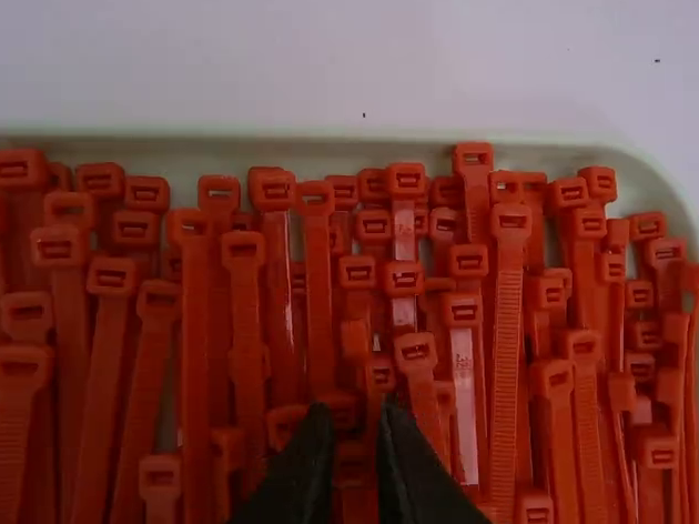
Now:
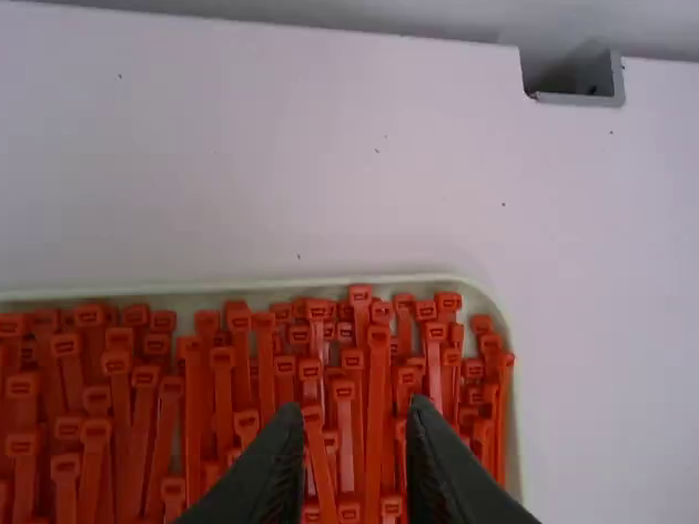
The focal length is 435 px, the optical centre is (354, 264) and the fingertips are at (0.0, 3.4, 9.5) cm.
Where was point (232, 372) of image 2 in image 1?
[261, 273]
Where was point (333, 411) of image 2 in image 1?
[445, 346]
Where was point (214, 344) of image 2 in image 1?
[231, 229]
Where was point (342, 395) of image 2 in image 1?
[460, 318]
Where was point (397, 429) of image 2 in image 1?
[545, 378]
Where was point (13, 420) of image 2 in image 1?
out of view
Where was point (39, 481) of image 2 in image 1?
out of view
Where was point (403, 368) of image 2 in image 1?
[545, 278]
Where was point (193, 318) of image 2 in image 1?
[196, 187]
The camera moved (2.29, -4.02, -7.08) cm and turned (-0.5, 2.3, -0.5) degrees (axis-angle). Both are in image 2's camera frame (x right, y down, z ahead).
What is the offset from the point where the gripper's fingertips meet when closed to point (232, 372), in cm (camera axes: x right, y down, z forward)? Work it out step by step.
Same point in image 1: (261, 273)
Lens distortion: small
Corrected for the turn = (261, 273) rotated by (0.5, -2.3, 0.5) degrees = (243, 268)
Shift in y = 268 - 372 = -104 px
Pixels from centre = 268 - 264 = 4 px
Depth = (focal length * move down - pixels from centre * move ahead) / shift = (435 * (-4.02) - 4 * (-7.08)) / (-104) = (-1748.7 - (-28.32)) / (-104) = -1720.38 / (-104) = 16.5 cm
Right of the camera = (x - centre x) * depth / focal length = (232 - 354) * 16.5 / 435 = -4.6 cm
Down from the camera = (y - centre y) * depth / focal length = (372 - 264) * 16.5 / 435 = 4.1 cm
From the fingertips = (right, down, depth) - fingertips = (-4.6, 4.1, 16.5) - (0.0, 3.4, 9.5) = (-4.6, 0.7, 7.0) cm
If I closed now, would that point be between the fingertips? no
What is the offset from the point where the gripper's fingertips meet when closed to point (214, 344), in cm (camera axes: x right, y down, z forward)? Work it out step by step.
Same point in image 1: (231, 229)
Lens distortion: small
Corrected for the turn = (231, 229) rotated by (0.5, -2.3, 0.5) degrees = (212, 224)
Shift in y = 224 - 344 = -120 px
Pixels from centre = 224 - 264 = -40 px
Depth = (focal length * move down - pixels from centre * move ahead) / shift = (435 * (-4.02) - (-40) * (-7.08)) / (-120) = (-1748.7 - 283.2) / (-120) = -2031.9 / (-120) = 16.9 cm
Right of the camera = (x - centre x) * depth / focal length = (214 - 354) * 16.9 / 435 = -5.4 cm
Down from the camera = (y - centre y) * depth / focal length = (344 - 264) * 16.9 / 435 = 3.1 cm
From the fingertips = (right, down, depth) - fingertips = (-5.4, 3.1, 16.9) - (0.0, 3.4, 9.5) = (-5.4, -0.3, 7.4) cm
If I closed now, would that point be between the fingertips? no
